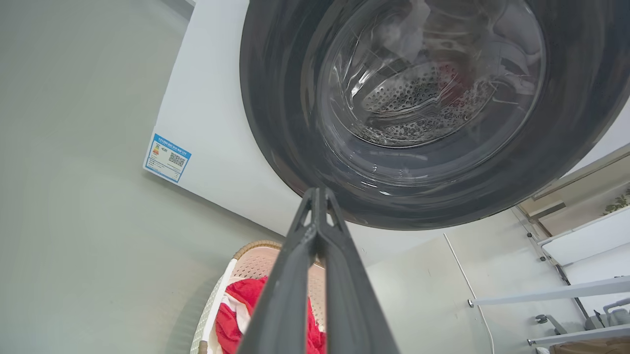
**How far are the spot at pixel <433, 43> and the spot at pixel <68, 245> from each other, in centimeters?**
about 61.8 centimetres

**Which object has the greater depth, the spot at pixel <215, 189> or the spot at pixel <541, 91>?**
the spot at pixel <215, 189>

**If you stretched a string from the spot at pixel <215, 189> straight to the spot at pixel <541, 91>, how long would it be, in centimeters?**
about 56.0 centimetres

